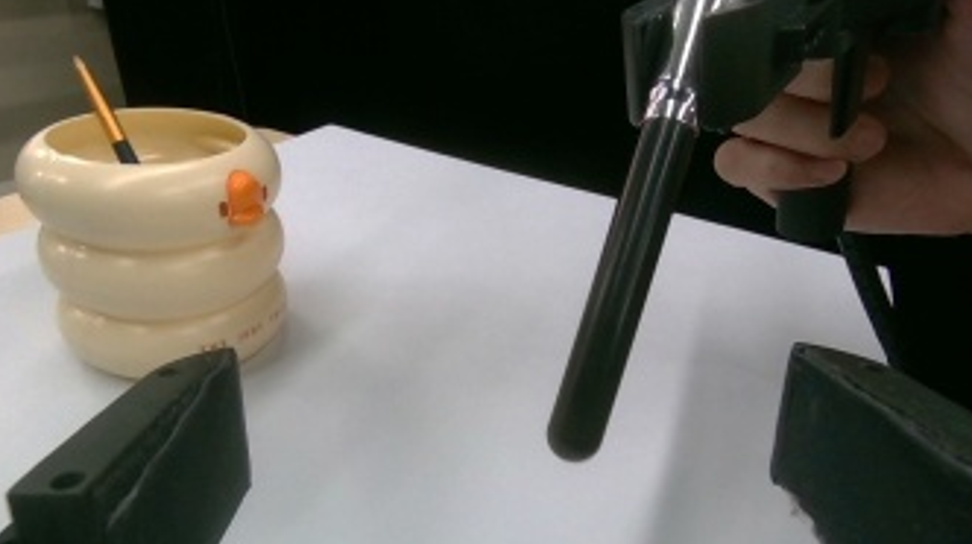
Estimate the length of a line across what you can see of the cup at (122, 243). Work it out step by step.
True size ≈ 9.8 cm
Opposite edges: (38, 255), (278, 222)
Apparent size = √((278 - 38)² + (255 - 222)²) = 242 px
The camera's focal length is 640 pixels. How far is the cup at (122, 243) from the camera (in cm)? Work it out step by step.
Depth = focal length · true size / apparent size = 640 · 9.8 / 242 = 25.9 cm
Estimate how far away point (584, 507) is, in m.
0.25
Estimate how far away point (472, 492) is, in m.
0.25
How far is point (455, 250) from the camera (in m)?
0.43
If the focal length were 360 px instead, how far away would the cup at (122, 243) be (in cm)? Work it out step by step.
Depth = focal length · true size / apparent size = 360 · 9.8 / 242 = 14.6 cm
